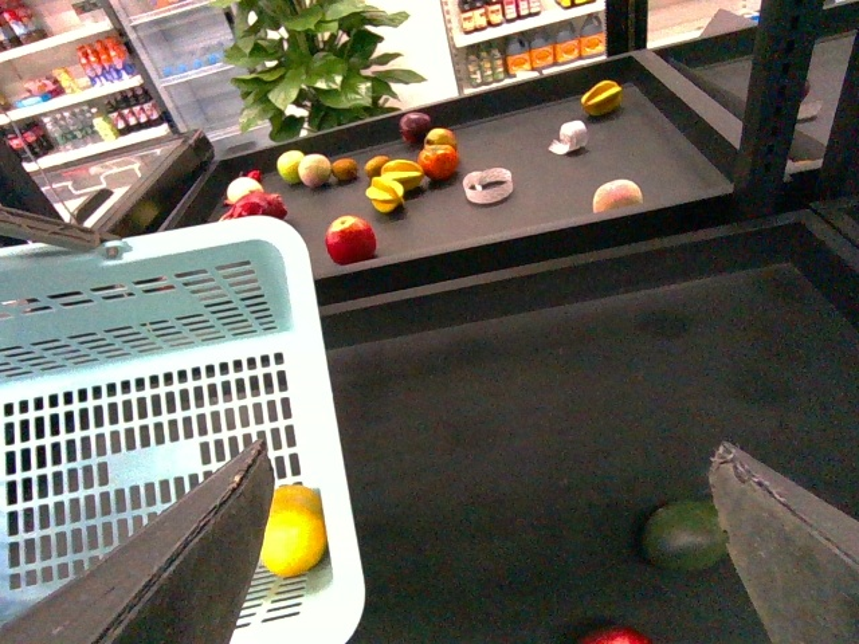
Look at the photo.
Operator: I need the offset from my fingertips to the mango @ (295, 530) along my own left/right, up/down and forward/back axes. Give it in mm. Use signs: + is left and down and forward.
Robot: 115, 281, 210
